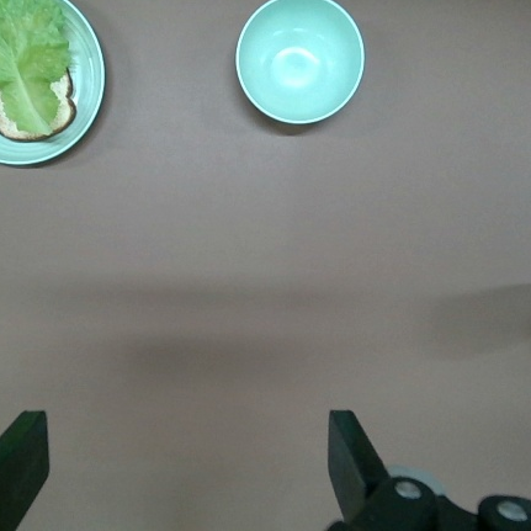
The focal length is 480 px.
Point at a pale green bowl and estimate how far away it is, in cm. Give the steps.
Position in the image: (298, 59)
Edges: (235, 58), (364, 58)
Size in pixels = 364 - 235 = 129 px
Actual size ≈ 13.5 cm
Depth = focal length · actual size / size in pixels = 480 · 13.5 / 129 = 50.2 cm
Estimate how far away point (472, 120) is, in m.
0.560
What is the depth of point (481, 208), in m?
0.572
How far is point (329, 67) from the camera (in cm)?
53.1
